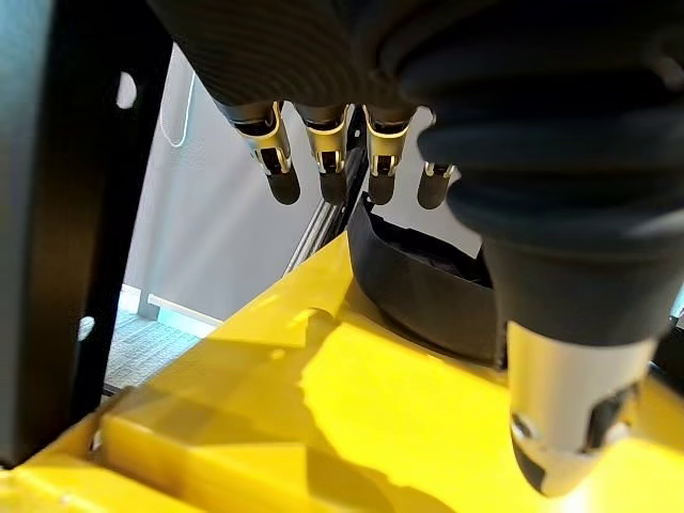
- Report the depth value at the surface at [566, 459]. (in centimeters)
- About 6.5 centimeters.
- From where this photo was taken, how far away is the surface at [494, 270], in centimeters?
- 5.9 centimeters from the camera.
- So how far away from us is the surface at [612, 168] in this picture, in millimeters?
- The camera is 43 millimeters from the surface at [612, 168].
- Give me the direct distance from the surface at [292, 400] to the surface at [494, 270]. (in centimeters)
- It's about 7.4 centimeters.
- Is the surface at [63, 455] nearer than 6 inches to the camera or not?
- Yes.
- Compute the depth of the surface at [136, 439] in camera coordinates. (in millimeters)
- It's 82 millimeters away.
